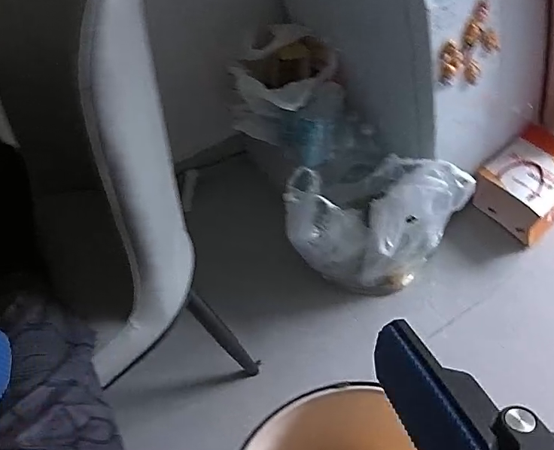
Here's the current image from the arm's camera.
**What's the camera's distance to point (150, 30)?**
104.0 cm

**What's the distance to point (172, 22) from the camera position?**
105.3 cm

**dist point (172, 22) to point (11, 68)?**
52.8 cm

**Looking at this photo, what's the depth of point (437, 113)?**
85.9 cm

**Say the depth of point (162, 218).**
51.4 cm

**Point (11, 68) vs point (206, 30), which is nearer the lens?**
point (11, 68)

